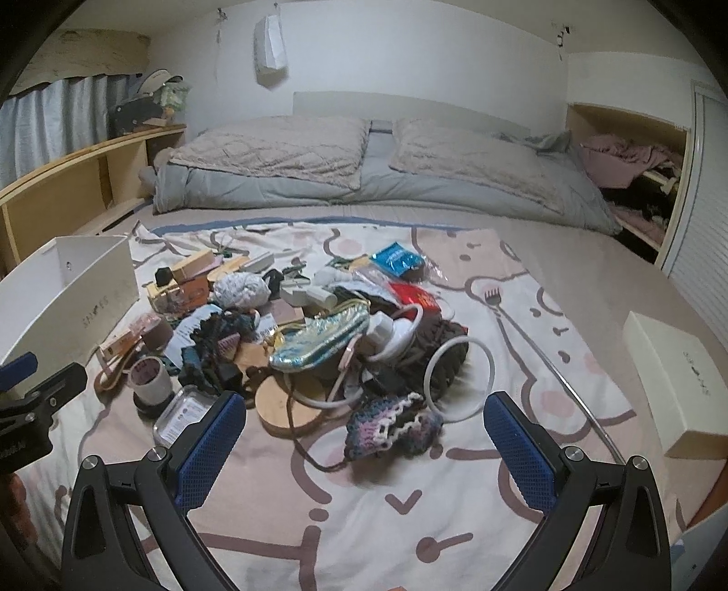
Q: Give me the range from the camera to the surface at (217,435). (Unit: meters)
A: 0.078 m.
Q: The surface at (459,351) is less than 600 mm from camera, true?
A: Yes.
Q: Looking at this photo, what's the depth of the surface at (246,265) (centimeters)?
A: 41.1 cm.
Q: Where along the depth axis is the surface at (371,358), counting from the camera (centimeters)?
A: 25.6 cm.
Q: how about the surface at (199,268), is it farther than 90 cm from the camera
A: No.
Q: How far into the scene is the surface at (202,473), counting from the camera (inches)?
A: 2.5 in.
